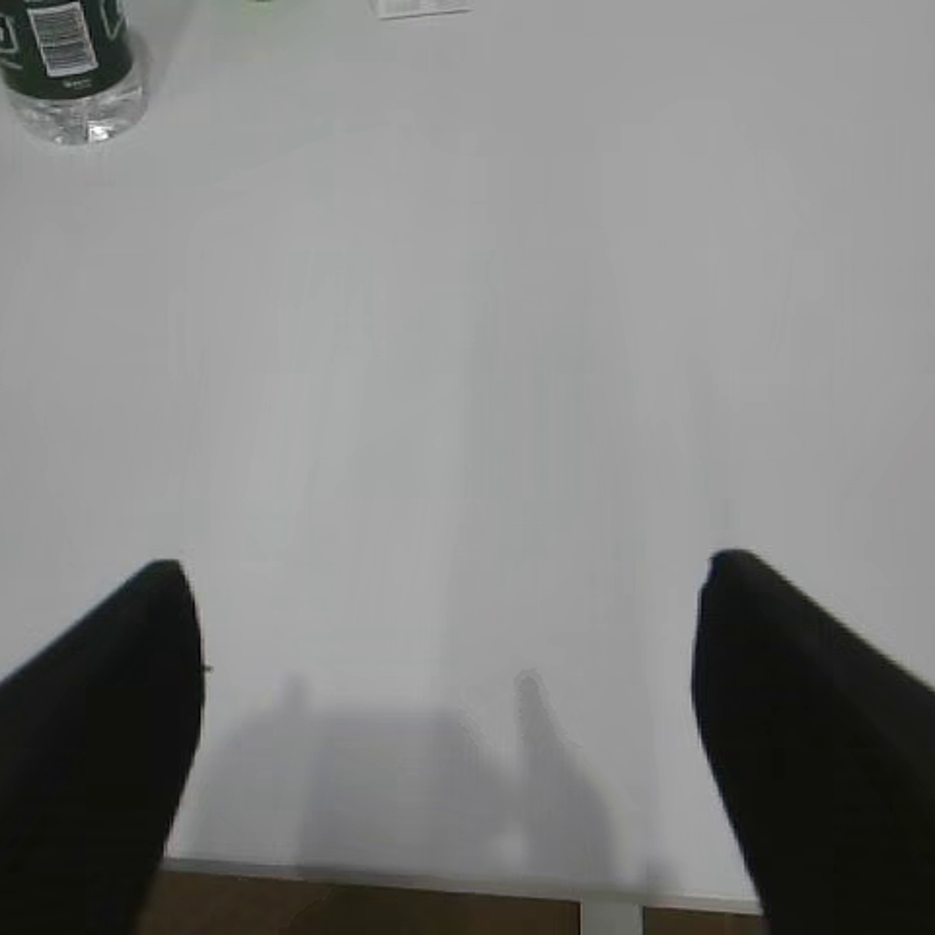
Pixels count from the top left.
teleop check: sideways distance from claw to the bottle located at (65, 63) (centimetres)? 15.2 centimeters to the left
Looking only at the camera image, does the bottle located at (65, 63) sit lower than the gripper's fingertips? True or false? False
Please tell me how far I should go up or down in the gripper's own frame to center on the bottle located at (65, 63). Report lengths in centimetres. 4.8 centimeters up
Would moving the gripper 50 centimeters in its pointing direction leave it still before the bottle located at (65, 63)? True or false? False
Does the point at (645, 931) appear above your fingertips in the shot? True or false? False
